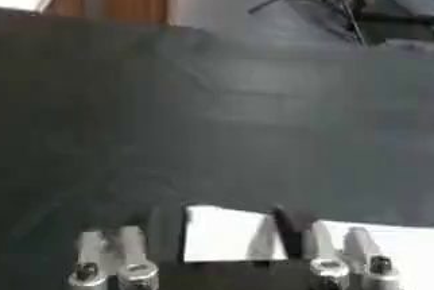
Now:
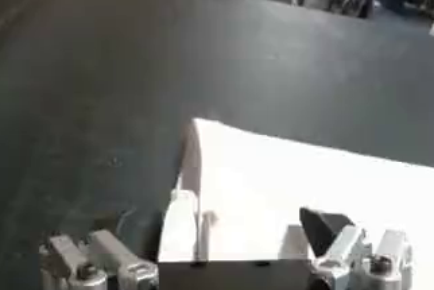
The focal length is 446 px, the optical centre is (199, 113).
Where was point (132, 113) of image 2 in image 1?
out of view
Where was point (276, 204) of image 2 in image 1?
out of view
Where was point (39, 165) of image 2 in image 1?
out of view
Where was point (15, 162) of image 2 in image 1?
out of view
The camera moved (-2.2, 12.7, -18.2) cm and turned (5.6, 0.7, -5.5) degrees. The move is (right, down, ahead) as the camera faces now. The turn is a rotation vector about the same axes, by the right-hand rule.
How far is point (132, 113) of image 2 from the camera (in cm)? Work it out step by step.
Same point in image 1: out of view, so can't triangulate
Estimated depth ≈ 31.4 cm
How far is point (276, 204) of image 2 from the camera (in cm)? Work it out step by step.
Same point in image 1: out of view, so can't triangulate
Estimated depth ≈ 24.7 cm
